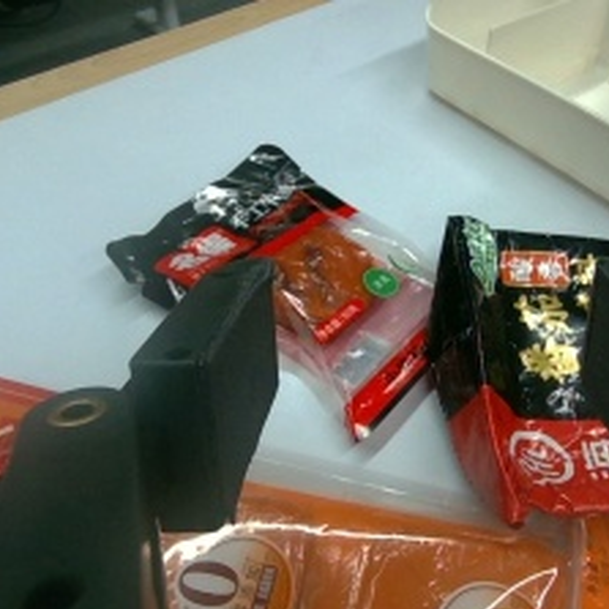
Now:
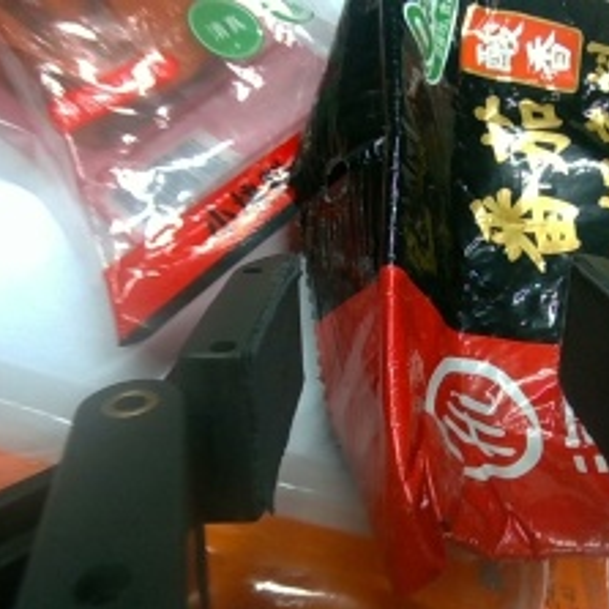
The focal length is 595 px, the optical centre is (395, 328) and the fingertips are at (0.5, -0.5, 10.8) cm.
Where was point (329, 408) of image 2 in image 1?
[461, 464]
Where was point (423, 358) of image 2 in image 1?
[506, 430]
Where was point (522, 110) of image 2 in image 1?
[540, 301]
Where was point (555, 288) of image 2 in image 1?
[570, 391]
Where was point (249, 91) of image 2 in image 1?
[394, 312]
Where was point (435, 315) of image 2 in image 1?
[509, 410]
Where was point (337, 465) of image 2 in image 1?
[469, 494]
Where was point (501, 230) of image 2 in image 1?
[537, 365]
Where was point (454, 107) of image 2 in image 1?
[502, 305]
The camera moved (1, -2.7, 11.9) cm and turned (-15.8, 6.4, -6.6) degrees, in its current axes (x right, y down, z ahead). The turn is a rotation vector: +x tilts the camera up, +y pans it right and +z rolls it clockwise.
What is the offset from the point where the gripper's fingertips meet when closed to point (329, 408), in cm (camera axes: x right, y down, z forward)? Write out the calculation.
Same point in image 1: (461, 464)
Lens distortion: small
Without the rotation = (461, 464) rotated by (15.8, -6.4, 6.6) degrees = (387, 300)
Disparity in y = 300 - 408 = -108 px
Pixels from centre = 300 - 328 = -28 px
Depth = (focal length · move down - pixels from centre · move ahead) / disparity = (595 · (-2.7) - (-28) · 11.9) / (-108) = (-1606.5 - (-333.2)) / (-108) = -1273.3 / (-108) = 11.8 cm
Right of the camera = (x - centre x) · depth / focal length = (329 - 395) · 11.8 / 595 = -1.3 cm
Down from the camera = (y - centre y) · depth / focal length = (408 - 328) · 11.8 / 595 = 1.6 cm
From the fingertips = (right, down, depth) - fingertips = (-1.3, 1.6, 11.8) - (0.5, -0.5, 10.8) = (-1.8, 2.1, 1.0) cm
If I closed now, would that point be between the fingertips? no
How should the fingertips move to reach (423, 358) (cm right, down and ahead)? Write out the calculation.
Same point in image 1: (506, 430)
Lens distortion: small
Without the rotation = (506, 430) rotated by (15.8, -6.4, 6.6) degrees = (435, 273)
Disparity in y = 273 - 358 = -85 px
Pixels from centre = 273 - 328 = -55 px
Depth = (focal length · move down - pixels from centre · move ahead) / disparity = (595 · (-2.7) - (-55) · 11.9) / (-85) = (-1606.5 - (-654.5)) / (-85) = -952 / (-85) = 11.2 cm
Right of the camera = (x - centre x) · depth / focal length = (423 - 395) · 11.2 / 595 = 0.5 cm
Down from the camera = (y - centre y) · depth / focal length = (358 - 328) · 11.2 / 595 = 0.6 cm
From the fingertips = (right, down, depth) - fingertips = (0.5, 0.6, 11.2) - (0.5, -0.5, 10.8) = (0.0, 1.1, 0.4) cm
If I closed now, would that point be between the fingertips? maybe
